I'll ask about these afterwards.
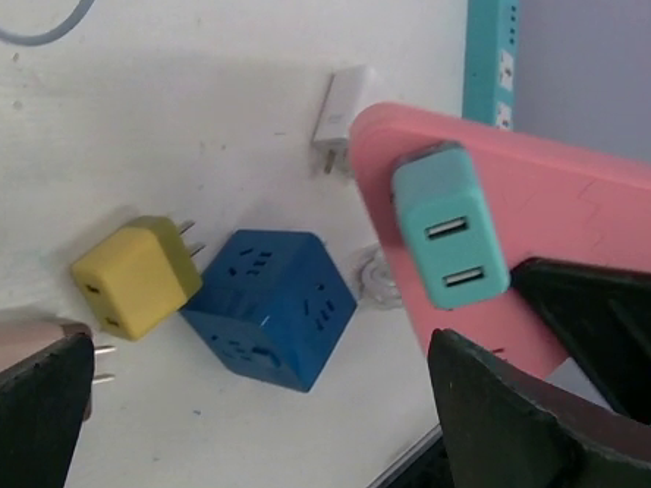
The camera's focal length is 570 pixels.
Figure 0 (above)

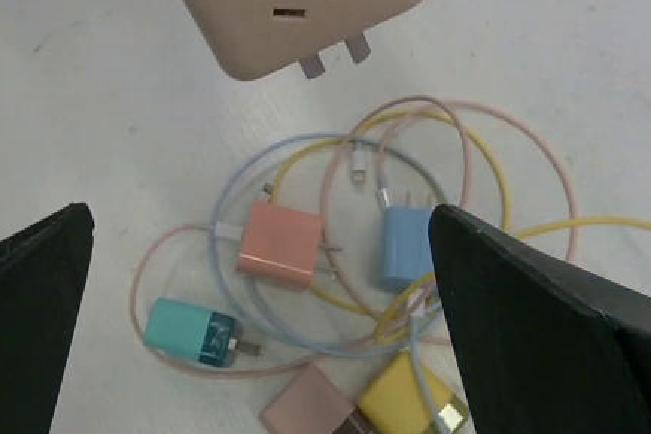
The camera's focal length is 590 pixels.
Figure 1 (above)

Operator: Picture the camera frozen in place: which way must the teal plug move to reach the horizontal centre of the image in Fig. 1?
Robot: right
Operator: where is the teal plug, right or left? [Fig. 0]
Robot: right
